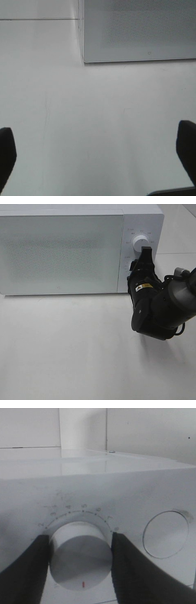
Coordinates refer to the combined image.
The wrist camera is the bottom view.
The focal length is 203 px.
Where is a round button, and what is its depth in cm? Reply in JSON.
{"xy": [165, 535], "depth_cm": 14.4}
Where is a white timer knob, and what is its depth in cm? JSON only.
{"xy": [78, 564], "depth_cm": 11.5}
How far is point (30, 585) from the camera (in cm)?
8.0
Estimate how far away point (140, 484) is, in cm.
13.1
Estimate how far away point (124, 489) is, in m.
0.129
